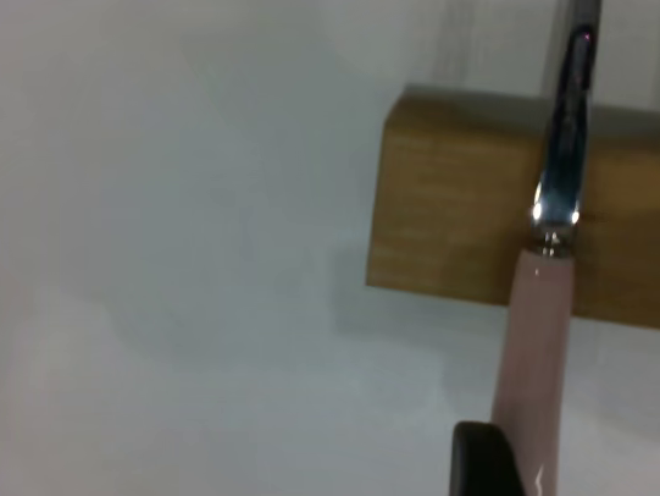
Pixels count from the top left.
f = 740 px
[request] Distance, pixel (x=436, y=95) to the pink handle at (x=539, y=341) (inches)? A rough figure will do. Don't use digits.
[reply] two inches
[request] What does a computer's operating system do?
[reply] It manages the computer's hardware and lets other programs run on it.
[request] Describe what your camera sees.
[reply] A utensil with a pink handle and a shiny metal upper part lies across a brown block on a pale surface. The block and the utensil are on the right, and the left side is mostly empty. A dark fingertip, probably part of the gripper, shows at the bottom edge beside the handle.
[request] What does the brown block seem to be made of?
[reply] It seems to be made of wood.
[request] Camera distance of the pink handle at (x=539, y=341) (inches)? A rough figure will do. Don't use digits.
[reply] five inches
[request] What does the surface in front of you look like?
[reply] It is a plain, pale whitish-grey surface with some soft shadows on it.
